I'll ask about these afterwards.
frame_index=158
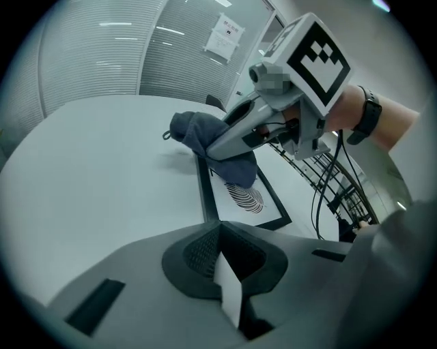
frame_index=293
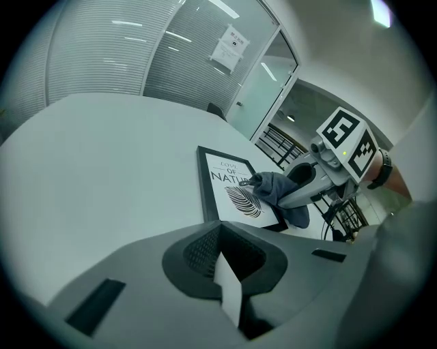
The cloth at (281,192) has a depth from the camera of 6 inches.
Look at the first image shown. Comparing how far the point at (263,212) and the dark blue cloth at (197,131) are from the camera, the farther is the point at (263,212).
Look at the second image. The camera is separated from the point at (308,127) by 136 inches.
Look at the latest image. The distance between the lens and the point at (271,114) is 75 inches.
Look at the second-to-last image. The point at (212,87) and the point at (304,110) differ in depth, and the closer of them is the point at (304,110).
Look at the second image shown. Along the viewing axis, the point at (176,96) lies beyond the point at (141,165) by 30 inches.
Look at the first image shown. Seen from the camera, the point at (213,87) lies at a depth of 41 inches.
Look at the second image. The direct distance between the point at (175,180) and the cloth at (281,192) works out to 7 inches.
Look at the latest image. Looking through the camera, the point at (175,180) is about 6 inches away.
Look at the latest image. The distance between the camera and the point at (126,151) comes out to 5 inches.
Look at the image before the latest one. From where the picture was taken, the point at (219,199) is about 5 inches away.
